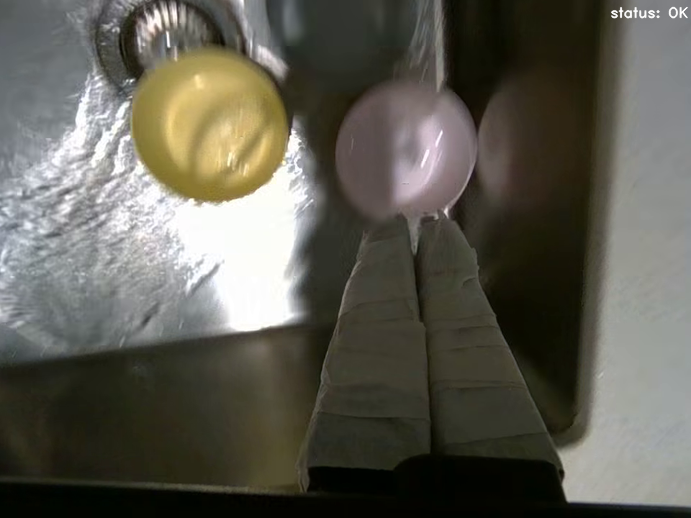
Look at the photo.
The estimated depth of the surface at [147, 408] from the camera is 39 cm.
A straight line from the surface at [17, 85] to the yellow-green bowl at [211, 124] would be 15 cm long.
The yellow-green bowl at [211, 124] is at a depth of 37 cm.
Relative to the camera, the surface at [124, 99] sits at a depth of 38 cm.
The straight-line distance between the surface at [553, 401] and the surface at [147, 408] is 31 cm.
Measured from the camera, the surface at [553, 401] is 31 cm away.
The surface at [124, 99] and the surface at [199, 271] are 15 cm apart.
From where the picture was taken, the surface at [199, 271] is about 42 cm away.
